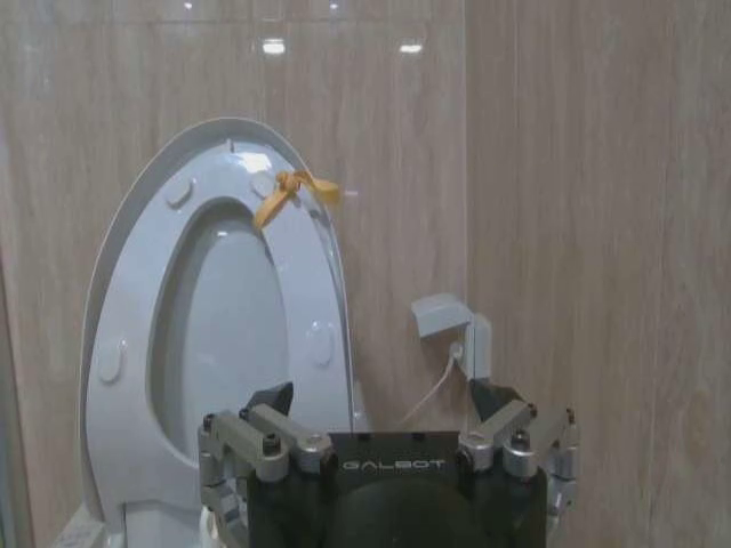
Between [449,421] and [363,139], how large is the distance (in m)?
0.564

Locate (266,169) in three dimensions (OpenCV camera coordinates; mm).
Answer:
(-169, -135, 613)

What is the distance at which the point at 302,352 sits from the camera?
54.9 centimetres

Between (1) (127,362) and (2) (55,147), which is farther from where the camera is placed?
(2) (55,147)

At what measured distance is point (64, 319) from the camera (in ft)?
2.877

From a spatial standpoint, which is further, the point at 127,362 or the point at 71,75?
the point at 71,75

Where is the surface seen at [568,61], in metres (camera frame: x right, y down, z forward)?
(0.273, -0.222, 0.501)

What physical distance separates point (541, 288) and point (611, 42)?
0.260 m

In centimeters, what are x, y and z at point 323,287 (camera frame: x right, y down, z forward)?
(-6.7, 1.0, 55.7)

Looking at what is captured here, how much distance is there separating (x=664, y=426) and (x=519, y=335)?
0.296m

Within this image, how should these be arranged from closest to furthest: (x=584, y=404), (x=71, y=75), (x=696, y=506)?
(x=696, y=506), (x=584, y=404), (x=71, y=75)

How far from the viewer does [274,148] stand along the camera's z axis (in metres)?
0.633

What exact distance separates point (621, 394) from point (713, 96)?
233mm

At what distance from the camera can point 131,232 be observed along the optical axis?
0.604 m

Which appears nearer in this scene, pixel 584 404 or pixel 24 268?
pixel 584 404

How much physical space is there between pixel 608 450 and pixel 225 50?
36.36 inches

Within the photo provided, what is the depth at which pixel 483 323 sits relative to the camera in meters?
0.771

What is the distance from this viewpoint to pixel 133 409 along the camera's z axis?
1.752 feet

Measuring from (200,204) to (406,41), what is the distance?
0.565 m

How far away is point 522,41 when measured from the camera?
62.3 centimetres

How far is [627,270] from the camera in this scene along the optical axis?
1.303ft

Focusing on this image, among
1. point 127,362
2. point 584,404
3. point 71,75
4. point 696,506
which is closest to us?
point 696,506

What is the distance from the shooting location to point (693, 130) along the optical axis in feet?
1.067
